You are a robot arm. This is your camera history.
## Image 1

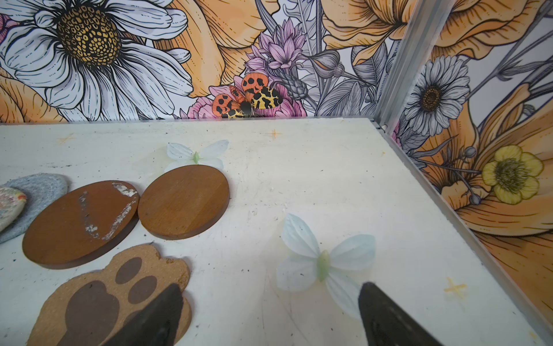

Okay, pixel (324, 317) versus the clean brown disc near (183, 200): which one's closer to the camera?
pixel (324, 317)
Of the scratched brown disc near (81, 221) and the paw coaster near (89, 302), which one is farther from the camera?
the scratched brown disc
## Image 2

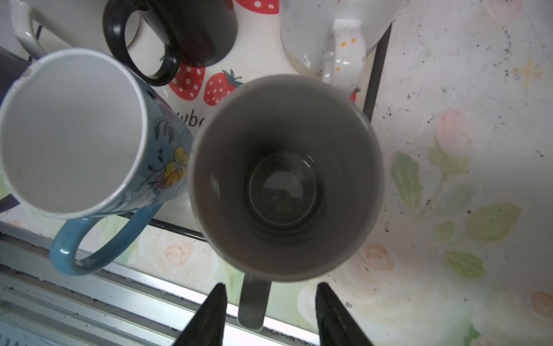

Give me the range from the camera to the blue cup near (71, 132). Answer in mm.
123 mm
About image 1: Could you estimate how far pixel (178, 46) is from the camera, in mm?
348 mm
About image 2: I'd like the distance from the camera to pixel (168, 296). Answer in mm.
197 mm
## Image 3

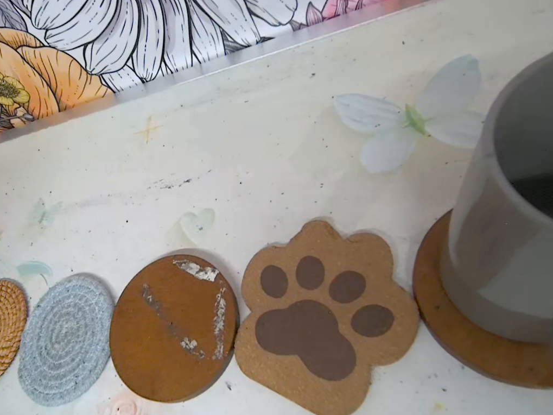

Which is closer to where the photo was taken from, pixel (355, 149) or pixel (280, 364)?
pixel (280, 364)
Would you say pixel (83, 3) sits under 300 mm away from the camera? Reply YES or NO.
NO
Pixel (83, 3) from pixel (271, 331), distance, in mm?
364 mm
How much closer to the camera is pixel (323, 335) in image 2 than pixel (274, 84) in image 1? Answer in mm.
320 mm
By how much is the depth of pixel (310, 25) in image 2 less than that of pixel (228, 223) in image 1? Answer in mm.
105 mm
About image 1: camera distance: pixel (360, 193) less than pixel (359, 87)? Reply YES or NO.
YES
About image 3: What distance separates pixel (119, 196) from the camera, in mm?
356 mm
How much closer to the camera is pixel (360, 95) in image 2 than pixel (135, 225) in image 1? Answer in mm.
41 mm
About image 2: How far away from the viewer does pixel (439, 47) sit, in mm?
196 mm
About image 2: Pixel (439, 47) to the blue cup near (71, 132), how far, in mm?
321 mm
